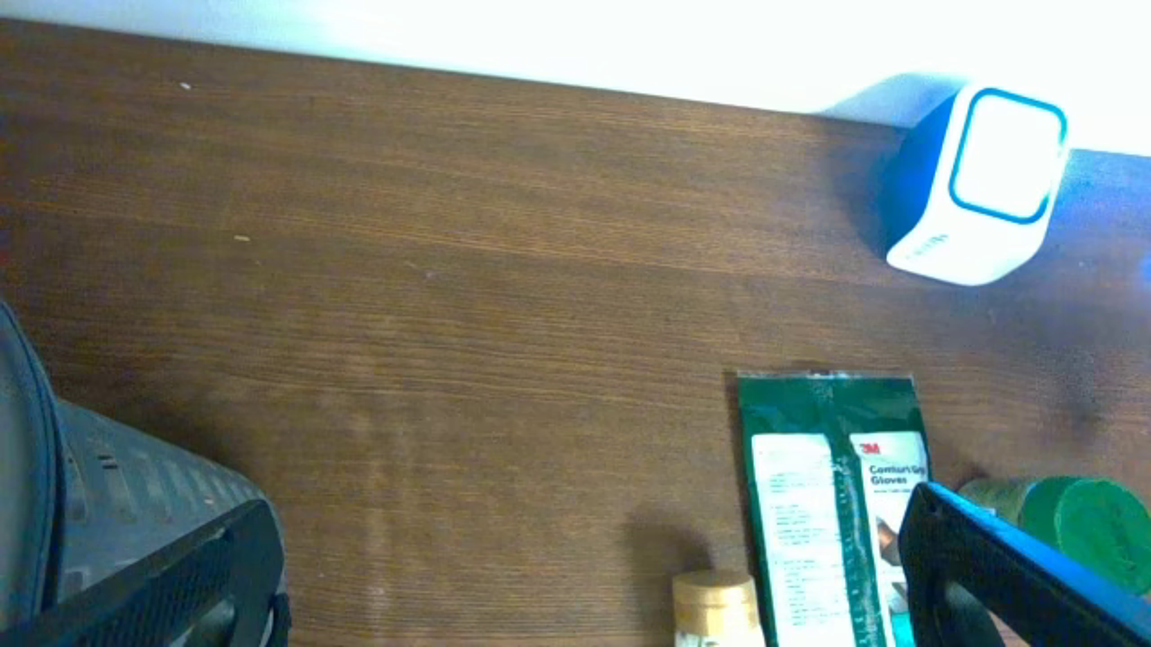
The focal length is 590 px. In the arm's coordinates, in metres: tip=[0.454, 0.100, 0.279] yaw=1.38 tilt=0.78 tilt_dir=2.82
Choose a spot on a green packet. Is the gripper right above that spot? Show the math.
Green packet: pixel (833, 423)
Going straight down, the gripper lands at: (519, 518)
Offset right in the picture ≈ 0.215 m
Offset up in the picture ≈ 0.063 m
Picture right, in the arm's axes = (cos(yaw), sin(yaw)) = (cos(1.38), sin(1.38)) = (0.190, 0.982)
Picture up, in the arm's axes = (-sin(yaw), cos(yaw)) = (-0.982, 0.190)
Move = offset right × picture right + offset up × picture up = 0.215 × (0.190, 0.982) + 0.063 × (-0.982, 0.190) = (-0.021, 0.223) m
Target = tip + move = (0.454, 0.100) + (-0.021, 0.223) = (0.433, 0.323) m
Distance to move = √((-0.021)² + 0.223²) = 0.224 m
Lined up (within 0.02 m)? 0.224 ≥ 0.02, so no
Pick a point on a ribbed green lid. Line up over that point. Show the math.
Ribbed green lid: pixel (1085, 514)
Going straight down, the gripper lands at: (519, 518)
Offset right in the picture ≈ 0.317 m
Offset up in the picture ≈ 0.002 m
Picture right, in the arm's axes = (cos(yaw), sin(yaw)) = (cos(1.38), sin(1.38)) = (0.190, 0.982)
Picture up, in the arm's axes = (-sin(yaw), cos(yaw)) = (-0.982, 0.190)
Move = offset right × picture right + offset up × picture up = 0.317 × (0.190, 0.982) + 0.002 × (-0.982, 0.190) = (0.058, 0.312) m
Target = tip + move = (0.454, 0.100) + (0.058, 0.312) = (0.512, 0.412) m
Distance to move = √(0.058² + 0.312²) = 0.317 m
Lined up already (within 0.02 m)? 0.317 ≥ 0.02, so no
